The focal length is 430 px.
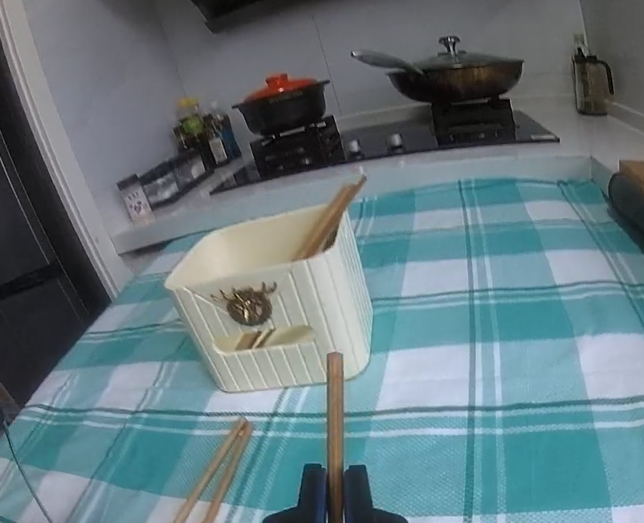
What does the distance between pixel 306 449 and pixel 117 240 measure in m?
0.823

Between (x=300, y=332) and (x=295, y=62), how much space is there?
43.91 inches

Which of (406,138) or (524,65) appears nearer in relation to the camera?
(406,138)

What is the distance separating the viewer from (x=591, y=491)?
207 mm

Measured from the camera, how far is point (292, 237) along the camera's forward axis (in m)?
0.450

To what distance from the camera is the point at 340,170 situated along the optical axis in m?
0.826

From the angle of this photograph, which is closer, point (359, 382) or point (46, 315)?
point (359, 382)

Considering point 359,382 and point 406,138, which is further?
point 406,138

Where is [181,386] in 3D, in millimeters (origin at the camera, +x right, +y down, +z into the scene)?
(-154, 130, 435)

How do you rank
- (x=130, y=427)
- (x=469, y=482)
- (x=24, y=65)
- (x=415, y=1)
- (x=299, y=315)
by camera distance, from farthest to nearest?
(x=415, y=1)
(x=24, y=65)
(x=130, y=427)
(x=299, y=315)
(x=469, y=482)

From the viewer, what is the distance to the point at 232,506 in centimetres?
27.7

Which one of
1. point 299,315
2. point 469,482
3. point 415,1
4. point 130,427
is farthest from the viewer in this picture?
point 415,1

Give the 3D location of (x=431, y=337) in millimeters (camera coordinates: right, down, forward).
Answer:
(104, 70, 395)

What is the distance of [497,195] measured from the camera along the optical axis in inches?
26.16

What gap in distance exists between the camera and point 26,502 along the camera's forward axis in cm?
32.2

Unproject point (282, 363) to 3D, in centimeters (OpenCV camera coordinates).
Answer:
(-3.5, 9.0, 37.3)

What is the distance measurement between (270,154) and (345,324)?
30.15 inches

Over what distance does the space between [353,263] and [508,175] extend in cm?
45.7

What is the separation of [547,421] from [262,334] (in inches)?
9.53

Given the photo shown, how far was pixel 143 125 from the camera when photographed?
111.8cm

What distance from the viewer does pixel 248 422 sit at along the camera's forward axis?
35.2cm

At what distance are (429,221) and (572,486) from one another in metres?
0.473

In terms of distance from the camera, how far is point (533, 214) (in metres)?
0.588
